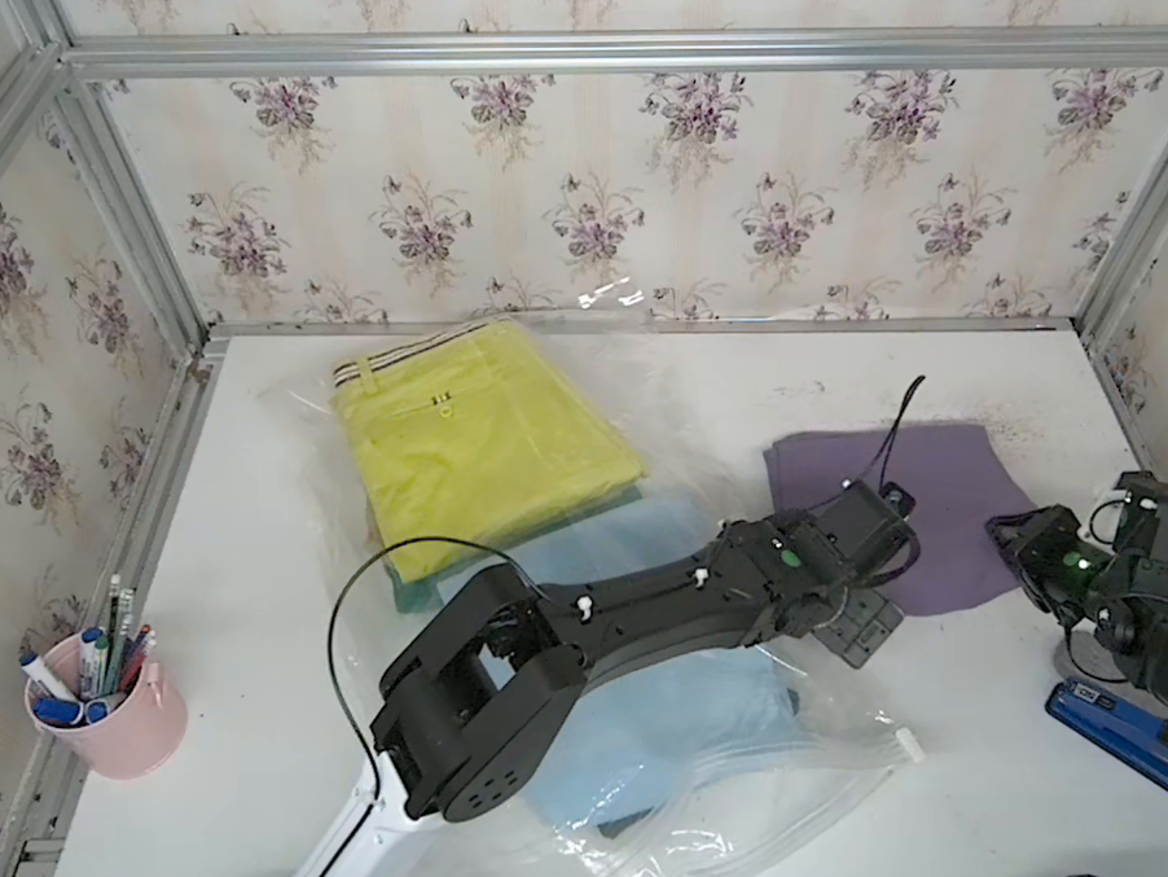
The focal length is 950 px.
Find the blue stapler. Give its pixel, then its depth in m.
(1134, 741), 0.871 m
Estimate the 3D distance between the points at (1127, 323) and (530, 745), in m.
1.035
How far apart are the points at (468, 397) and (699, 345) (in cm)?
34.9
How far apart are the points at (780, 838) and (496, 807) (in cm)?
35.6
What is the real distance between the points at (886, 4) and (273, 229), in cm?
74.5
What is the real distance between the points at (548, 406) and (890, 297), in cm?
52.3
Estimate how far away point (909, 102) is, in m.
1.055
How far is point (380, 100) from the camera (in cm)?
102.9
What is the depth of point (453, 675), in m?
0.558
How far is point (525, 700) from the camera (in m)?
0.516
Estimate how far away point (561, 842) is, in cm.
81.9
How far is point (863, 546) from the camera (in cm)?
71.7
